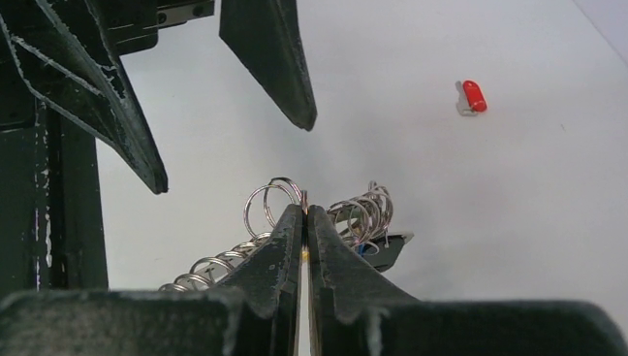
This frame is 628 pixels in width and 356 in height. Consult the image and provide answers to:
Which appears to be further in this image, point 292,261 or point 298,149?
point 298,149

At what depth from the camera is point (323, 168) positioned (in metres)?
0.420

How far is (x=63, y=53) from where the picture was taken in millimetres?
150

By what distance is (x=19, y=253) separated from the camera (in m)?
0.331

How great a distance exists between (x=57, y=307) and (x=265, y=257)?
6.6cm

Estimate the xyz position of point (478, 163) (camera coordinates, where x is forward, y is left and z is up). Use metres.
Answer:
(0.457, -0.180, 0.016)

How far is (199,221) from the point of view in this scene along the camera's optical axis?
0.371 m

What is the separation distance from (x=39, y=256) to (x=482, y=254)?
1.281 ft

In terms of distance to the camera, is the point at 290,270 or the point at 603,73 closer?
the point at 290,270

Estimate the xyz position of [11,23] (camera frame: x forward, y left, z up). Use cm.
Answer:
(14.7, 11.0, 5.6)

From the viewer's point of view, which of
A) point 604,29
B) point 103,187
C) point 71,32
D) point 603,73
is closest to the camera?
point 71,32

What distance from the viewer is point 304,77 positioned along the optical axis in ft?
0.581

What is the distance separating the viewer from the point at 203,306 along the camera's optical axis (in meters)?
0.034

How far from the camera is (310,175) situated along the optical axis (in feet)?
1.356

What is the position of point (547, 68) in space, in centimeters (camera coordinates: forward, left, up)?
(55.2, -31.1, 14.6)

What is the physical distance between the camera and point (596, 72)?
0.566 m

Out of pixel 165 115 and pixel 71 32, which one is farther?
pixel 165 115

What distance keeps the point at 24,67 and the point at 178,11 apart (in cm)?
7.3

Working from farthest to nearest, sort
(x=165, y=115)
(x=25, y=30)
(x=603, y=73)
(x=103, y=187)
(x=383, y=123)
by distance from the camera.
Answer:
(x=603, y=73) > (x=383, y=123) > (x=165, y=115) > (x=103, y=187) > (x=25, y=30)

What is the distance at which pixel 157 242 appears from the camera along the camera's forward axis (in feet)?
1.169

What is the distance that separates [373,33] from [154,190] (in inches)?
17.42

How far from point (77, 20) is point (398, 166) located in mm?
350

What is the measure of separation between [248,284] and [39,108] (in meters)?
0.408
